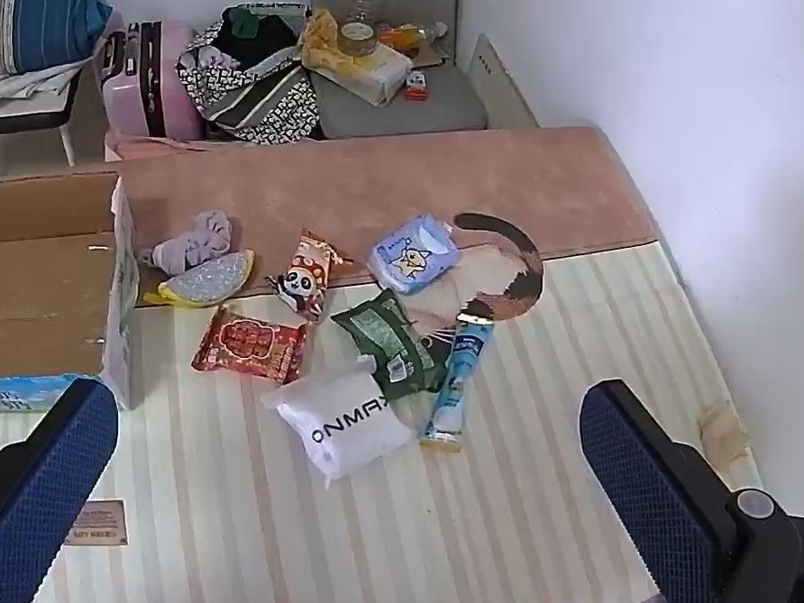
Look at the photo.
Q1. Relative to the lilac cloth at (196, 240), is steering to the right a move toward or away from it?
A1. Away from.

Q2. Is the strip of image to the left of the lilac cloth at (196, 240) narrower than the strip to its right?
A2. Yes.

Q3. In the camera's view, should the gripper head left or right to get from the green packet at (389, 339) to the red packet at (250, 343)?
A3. Left.

